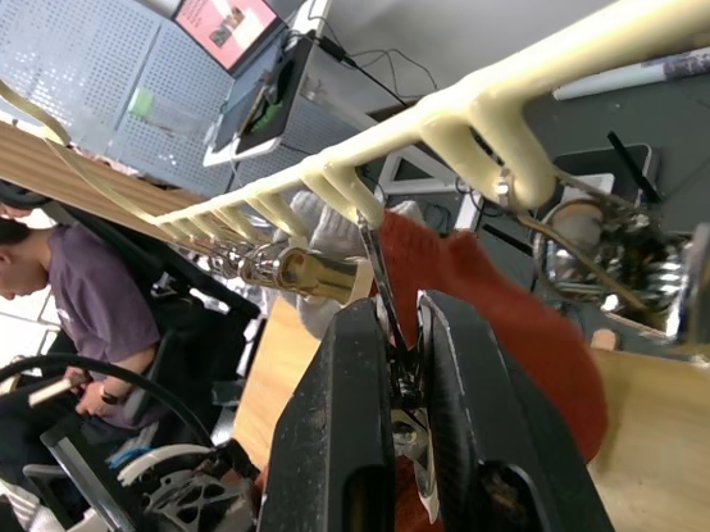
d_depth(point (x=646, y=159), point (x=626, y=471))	0.72 m
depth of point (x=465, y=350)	0.08 m
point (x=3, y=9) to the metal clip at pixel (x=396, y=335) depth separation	1.28 m
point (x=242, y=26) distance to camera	1.26 m
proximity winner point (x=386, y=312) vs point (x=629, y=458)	point (x=386, y=312)
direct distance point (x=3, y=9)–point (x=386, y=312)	1.78 m
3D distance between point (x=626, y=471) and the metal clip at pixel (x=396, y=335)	0.27 m
